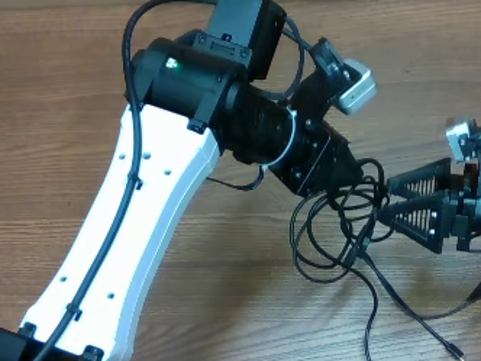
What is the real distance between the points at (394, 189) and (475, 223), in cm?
11.4
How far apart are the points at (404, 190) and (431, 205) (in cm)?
10.1
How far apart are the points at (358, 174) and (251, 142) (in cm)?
14.8
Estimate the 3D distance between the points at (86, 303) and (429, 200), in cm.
38.6
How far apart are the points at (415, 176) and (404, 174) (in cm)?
1.2
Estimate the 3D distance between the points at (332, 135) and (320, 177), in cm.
8.0
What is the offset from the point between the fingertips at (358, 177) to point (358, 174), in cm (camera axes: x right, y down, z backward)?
0.0, -0.2, 0.8
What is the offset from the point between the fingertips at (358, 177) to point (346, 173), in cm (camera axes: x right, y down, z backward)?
-1.2, -0.4, 0.7
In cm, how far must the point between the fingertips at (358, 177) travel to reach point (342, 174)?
2.0
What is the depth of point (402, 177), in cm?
77.7
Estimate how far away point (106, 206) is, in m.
0.45
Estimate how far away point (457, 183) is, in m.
0.71
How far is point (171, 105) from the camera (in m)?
0.47
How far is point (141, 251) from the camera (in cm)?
44.2
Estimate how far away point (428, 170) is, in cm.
76.7
